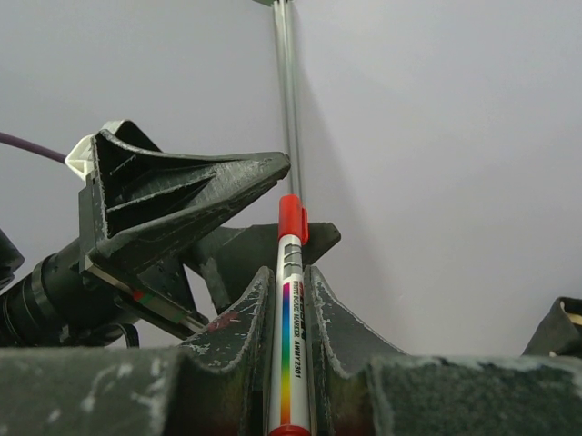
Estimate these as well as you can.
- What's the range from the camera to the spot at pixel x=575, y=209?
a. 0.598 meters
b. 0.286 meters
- a. 0.598 meters
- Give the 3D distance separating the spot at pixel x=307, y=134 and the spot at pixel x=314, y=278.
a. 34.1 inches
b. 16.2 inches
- a. 34.1 inches
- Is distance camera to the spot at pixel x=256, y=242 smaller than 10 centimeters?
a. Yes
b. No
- b. No
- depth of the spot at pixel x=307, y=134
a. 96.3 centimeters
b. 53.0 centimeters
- a. 96.3 centimeters
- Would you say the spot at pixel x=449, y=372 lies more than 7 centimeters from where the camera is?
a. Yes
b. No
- b. No
